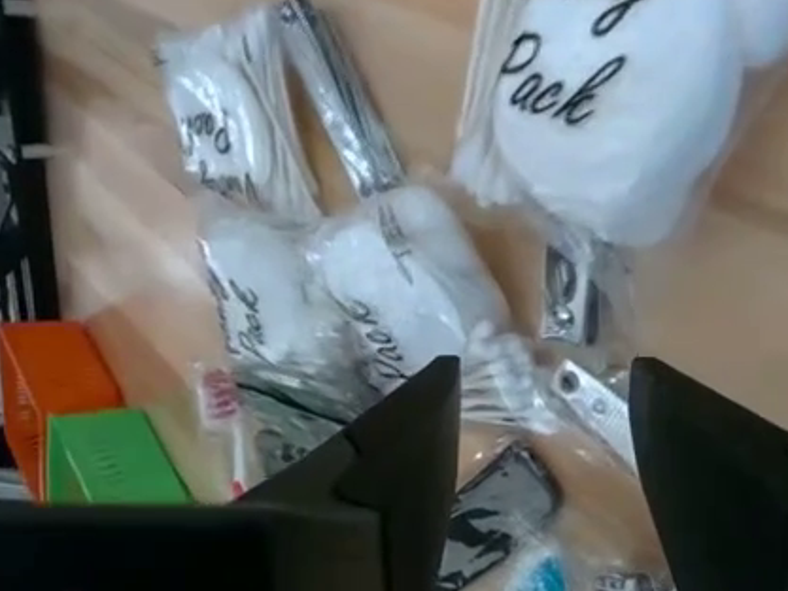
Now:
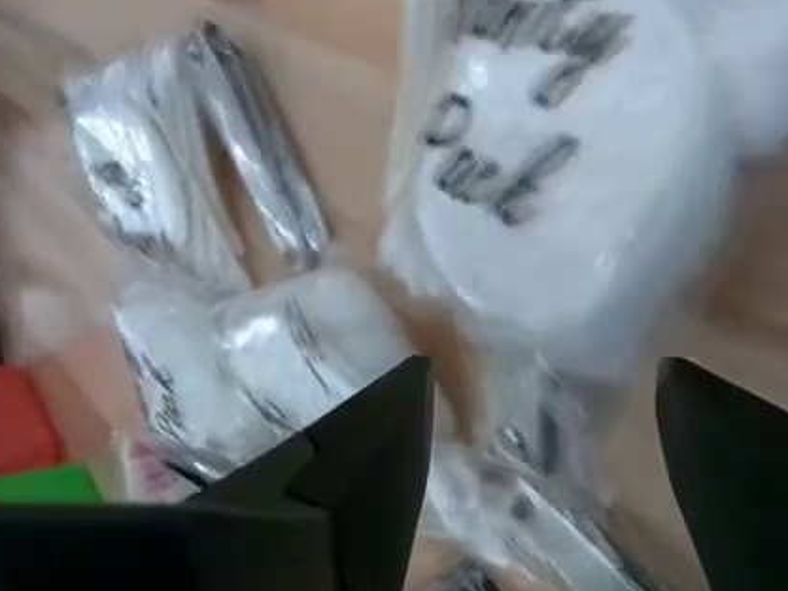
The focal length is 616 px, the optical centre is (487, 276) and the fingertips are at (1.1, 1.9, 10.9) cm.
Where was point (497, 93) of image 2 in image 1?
[561, 28]
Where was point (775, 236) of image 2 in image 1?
[772, 134]
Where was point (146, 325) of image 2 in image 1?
[232, 254]
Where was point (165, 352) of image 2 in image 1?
[249, 276]
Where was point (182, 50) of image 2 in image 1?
[274, 13]
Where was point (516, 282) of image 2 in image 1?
[576, 169]
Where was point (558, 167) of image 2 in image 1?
[610, 78]
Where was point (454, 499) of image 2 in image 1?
[512, 378]
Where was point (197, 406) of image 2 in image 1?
[280, 323]
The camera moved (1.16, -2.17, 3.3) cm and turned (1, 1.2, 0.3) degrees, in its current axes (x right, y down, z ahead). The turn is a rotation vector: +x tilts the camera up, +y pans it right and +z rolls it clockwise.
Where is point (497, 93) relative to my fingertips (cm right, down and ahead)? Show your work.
Match in image 1: (561, 28)
Lens distortion: small
Corrected for the turn = (561, 28) rotated by (-1, -1.2, -0.3) degrees = (546, 41)
Shift in y = 41 - 93 = -52 px
Pixels from centre = 41 - 276 = -235 px
Depth = (focal length * move down - pixels from centre * move ahead) / shift = (616 * (-2.17) - (-235) * 3.3) / (-52) = (-1336.72 - (-775.5)) / (-52) = -561.22 / (-52) = 10.8 cm
Right of the camera = (x - centre x) * depth / focal length = (497 - 487) * 10.8 / 616 = 0.2 cm
Down from the camera = (y - centre y) * depth / focal length = (93 - 276) * 10.8 / 616 = -3.2 cm
From the fingertips = (right, down, depth) - fingertips = (0.2, -3.2, 10.8) - (1.1, 1.9, 10.9) = (-0.9, -5.1, -0.1) cm
Would closing now pinch that exact spot? no
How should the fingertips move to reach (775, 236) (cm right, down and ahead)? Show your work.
Match in image 1: (772, 134)
Lens distortion: small
Corrected for the turn = (772, 134) rotated by (-1, -1.2, -0.3) degrees = (755, 145)
Shift in y = 145 - 236 = -91 px
Pixels from centre = 145 - 276 = -131 px
Depth = (focal length * move down - pixels from centre * move ahead) / shift = (616 * (-2.17) - (-131) * 3.3) / (-91) = (-1336.72 - (-432.3)) / (-91) = -904.42 / (-91) = 9.9 cm
Right of the camera = (x - centre x) * depth / focal length = (775 - 487) * 9.9 / 616 = 4.6 cm
Down from the camera = (y - centre y) * depth / focal length = (236 - 276) * 9.9 / 616 = -0.6 cm
From the fingertips = (right, down, depth) - fingertips = (4.6, -0.6, 9.9) - (1.1, 1.9, 10.9) = (3.5, -2.5, -1.0) cm
Would closing now pinch that exact spot? no
